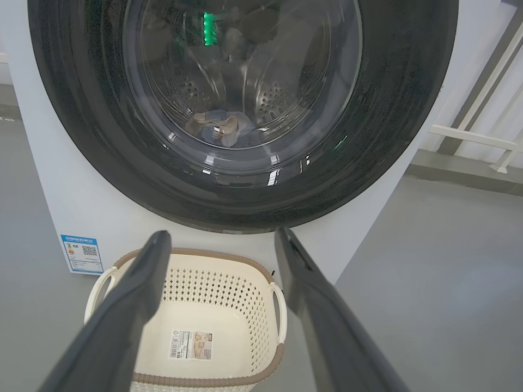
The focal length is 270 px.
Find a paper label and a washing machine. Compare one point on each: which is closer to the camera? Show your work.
Paper label: at (190, 342), depth: about 48.1 cm
Washing machine: at (164, 136), depth: about 38.5 cm
Comparison: 38.5 < 48.1
Closer: washing machine
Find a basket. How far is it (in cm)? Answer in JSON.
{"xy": [217, 309], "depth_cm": 54.1}
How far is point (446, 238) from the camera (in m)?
0.867
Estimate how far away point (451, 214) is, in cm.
100.4
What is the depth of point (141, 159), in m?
0.370
